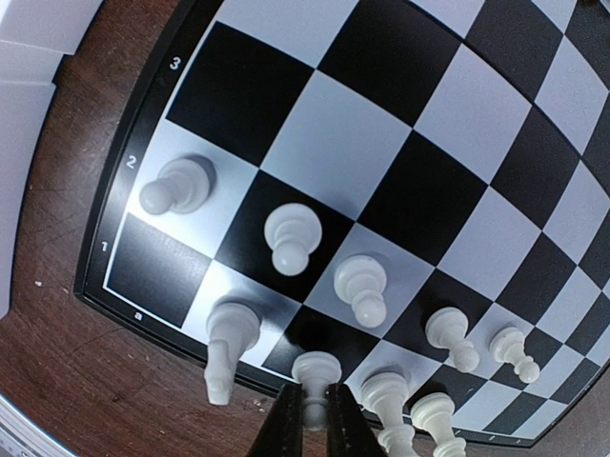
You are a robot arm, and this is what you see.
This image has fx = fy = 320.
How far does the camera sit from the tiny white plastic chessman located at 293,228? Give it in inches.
Somewhere near 3.4 inches.
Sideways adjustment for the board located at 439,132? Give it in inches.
1.4 inches right, roughly.
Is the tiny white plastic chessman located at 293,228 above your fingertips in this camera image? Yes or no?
Yes.
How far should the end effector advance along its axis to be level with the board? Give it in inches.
About 1.1 inches.
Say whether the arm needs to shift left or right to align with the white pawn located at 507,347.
Looks like right.
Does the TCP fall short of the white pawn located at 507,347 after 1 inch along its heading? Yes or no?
no
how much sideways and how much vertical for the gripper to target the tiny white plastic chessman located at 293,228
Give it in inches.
0.2 inches left and 2.1 inches up should do it.
